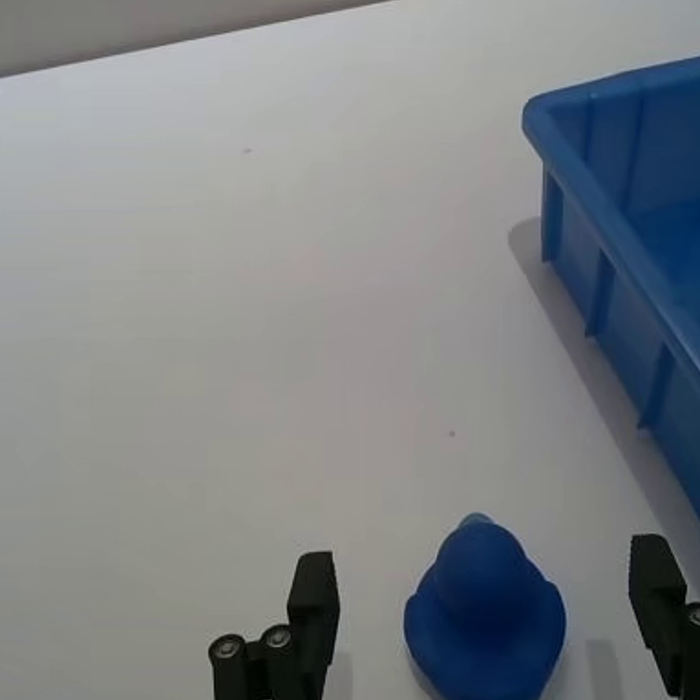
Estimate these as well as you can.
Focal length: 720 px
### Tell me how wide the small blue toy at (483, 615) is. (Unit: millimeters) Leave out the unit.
43

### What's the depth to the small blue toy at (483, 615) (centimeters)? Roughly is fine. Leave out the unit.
19

